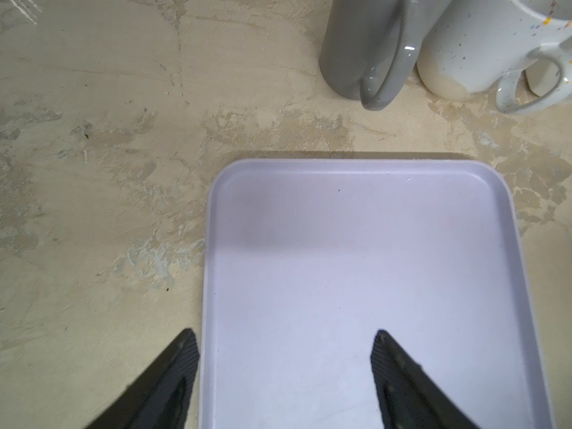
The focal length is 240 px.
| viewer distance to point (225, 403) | 19cm |
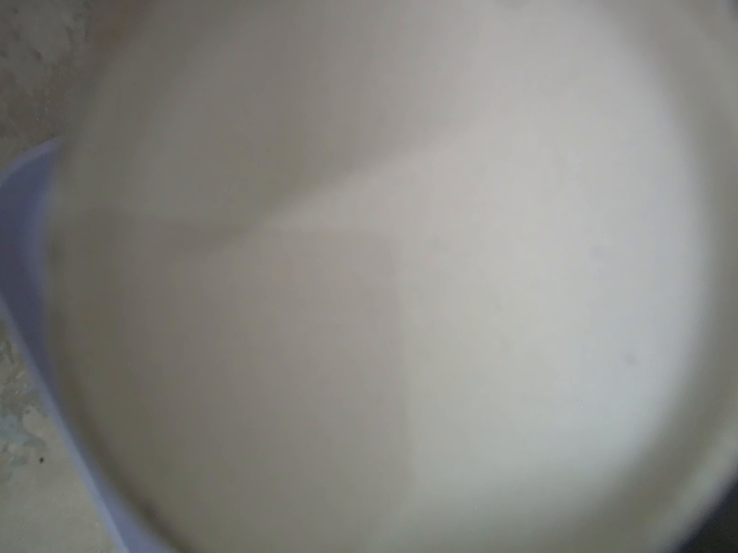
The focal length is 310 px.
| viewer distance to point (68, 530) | 14cm |
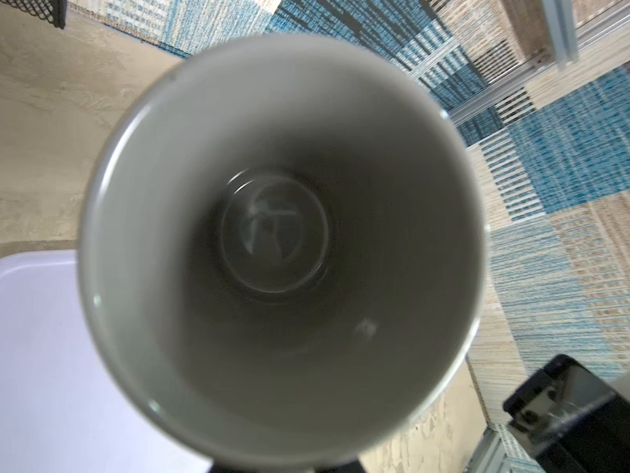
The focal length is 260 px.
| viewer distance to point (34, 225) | 21cm |
